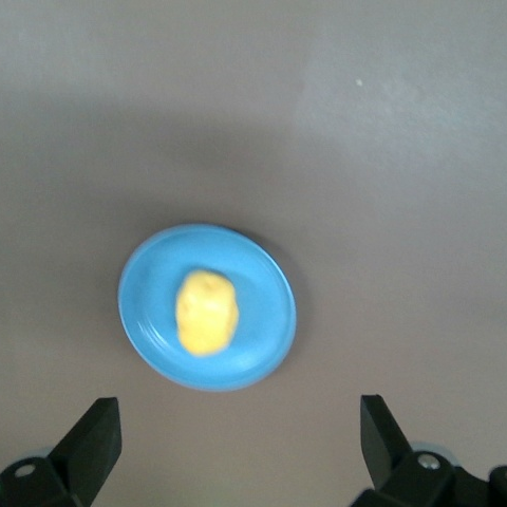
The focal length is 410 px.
**How should I move, left or right, to get my gripper in line with the plate located at [179, 250]? Answer in JSON.**
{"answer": "left"}

**how far do I still have to push forward to be even with the plate located at [179, 250]
(Unit: inches) Round it. Answer in JSON.**
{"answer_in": 12}

